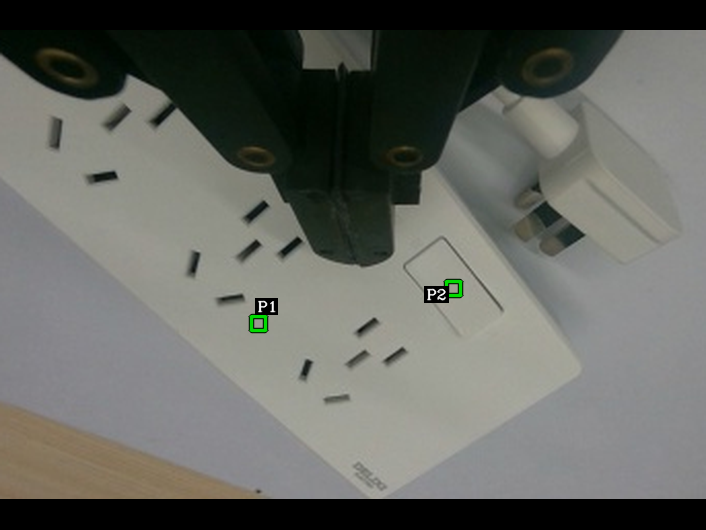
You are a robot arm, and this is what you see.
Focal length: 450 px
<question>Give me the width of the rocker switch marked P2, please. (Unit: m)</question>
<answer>0.014 m</answer>
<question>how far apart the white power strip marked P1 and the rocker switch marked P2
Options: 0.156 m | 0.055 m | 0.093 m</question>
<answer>0.055 m</answer>
